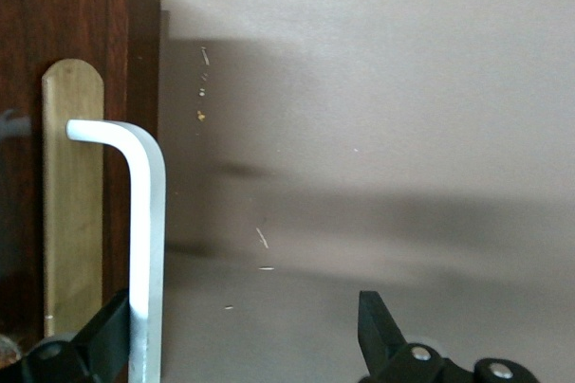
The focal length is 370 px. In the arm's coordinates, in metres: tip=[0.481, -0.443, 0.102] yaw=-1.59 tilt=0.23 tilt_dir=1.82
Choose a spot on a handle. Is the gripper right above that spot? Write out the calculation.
Handle: pixel (135, 143)
Where the gripper would land: (293, 221)
Offset right in the picture ≈ -0.031 m
Offset up in the picture ≈ 0.073 m
Picture right, in the arm's axes = (cos(yaw), sin(yaw)) = (cos(-1.59), sin(-1.59)) = (-0.019, -1.000)
Picture up, in the arm's axes = (-sin(yaw), cos(yaw)) = (1.000, -0.019)
Move = offset right × picture right + offset up × picture up = -0.031 × (-0.019, -1.000) + 0.073 × (1.000, -0.019) = (0.074, 0.030) m
Goal = tip + move = (0.481, -0.443) + (0.074, 0.030) = (0.555, -0.413) m
Distance to move = √(0.074² + 0.030²) = 0.080 m
Lined up (within 0.02 m)? 0.080 ≥ 0.02, so no
